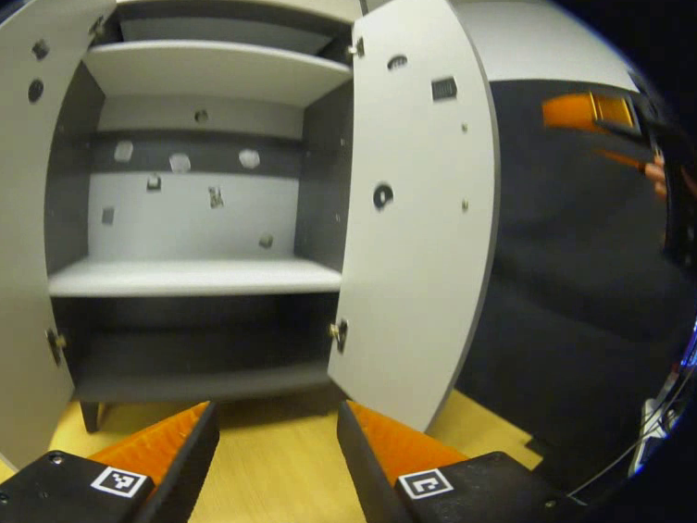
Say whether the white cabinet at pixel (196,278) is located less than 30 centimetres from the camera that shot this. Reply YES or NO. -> NO
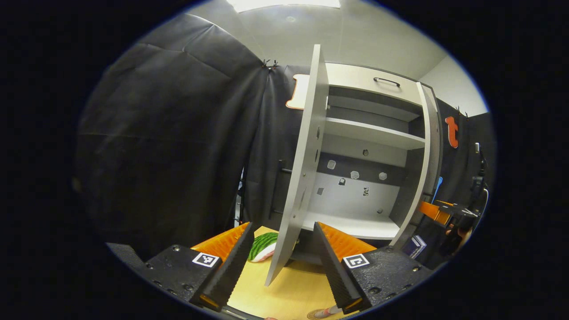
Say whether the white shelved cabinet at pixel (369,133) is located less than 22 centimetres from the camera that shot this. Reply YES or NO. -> NO
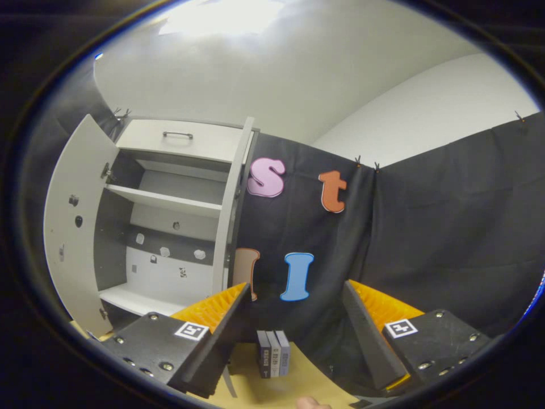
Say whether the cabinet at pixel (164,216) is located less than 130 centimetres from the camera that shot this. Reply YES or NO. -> YES
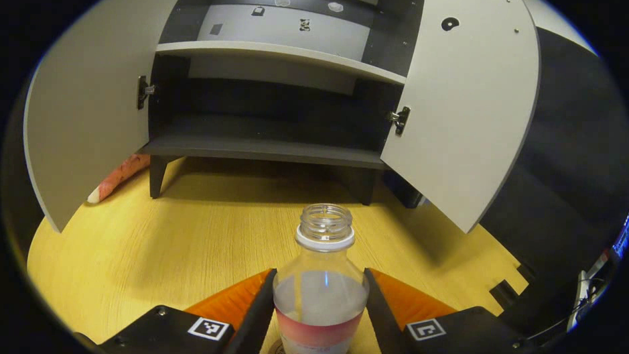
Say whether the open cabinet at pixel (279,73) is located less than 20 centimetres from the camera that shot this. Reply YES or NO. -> NO
